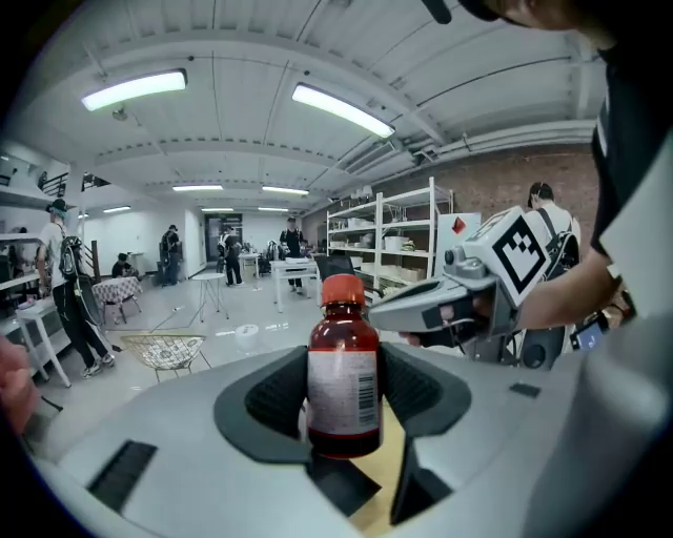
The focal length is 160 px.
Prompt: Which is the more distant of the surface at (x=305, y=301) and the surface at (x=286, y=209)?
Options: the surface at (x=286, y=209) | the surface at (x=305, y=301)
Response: the surface at (x=286, y=209)

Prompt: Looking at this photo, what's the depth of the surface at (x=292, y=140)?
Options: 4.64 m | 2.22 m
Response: 2.22 m

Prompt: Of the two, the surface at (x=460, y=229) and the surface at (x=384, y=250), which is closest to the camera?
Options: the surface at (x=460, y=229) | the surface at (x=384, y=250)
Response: the surface at (x=460, y=229)

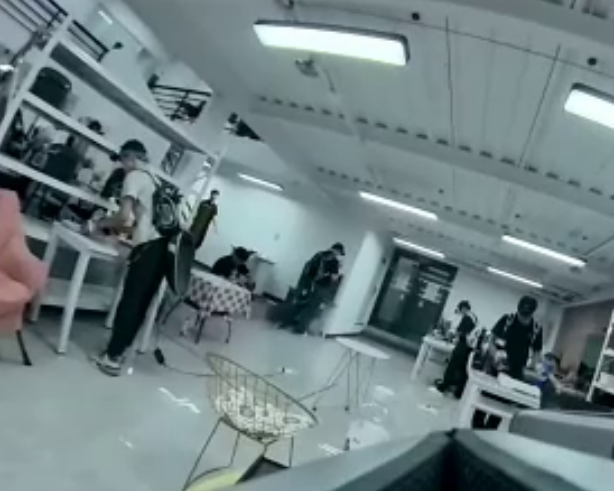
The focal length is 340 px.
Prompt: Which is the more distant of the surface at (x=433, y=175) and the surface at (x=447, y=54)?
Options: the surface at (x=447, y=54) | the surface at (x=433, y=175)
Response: the surface at (x=433, y=175)

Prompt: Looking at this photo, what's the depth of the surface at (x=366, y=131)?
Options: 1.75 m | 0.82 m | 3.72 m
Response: 3.72 m

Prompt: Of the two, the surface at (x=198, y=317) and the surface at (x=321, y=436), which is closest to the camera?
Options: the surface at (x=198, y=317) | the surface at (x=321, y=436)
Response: the surface at (x=321, y=436)

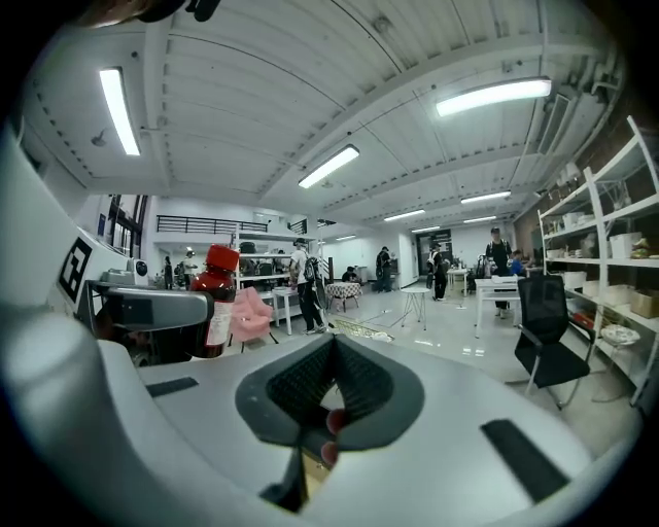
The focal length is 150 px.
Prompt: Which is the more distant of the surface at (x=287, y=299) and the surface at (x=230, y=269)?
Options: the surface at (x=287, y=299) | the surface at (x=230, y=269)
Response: the surface at (x=287, y=299)

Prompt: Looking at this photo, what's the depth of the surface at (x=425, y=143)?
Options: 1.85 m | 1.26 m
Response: 1.85 m

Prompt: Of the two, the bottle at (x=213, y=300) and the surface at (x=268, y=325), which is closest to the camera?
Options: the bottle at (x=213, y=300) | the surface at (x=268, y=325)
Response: the bottle at (x=213, y=300)

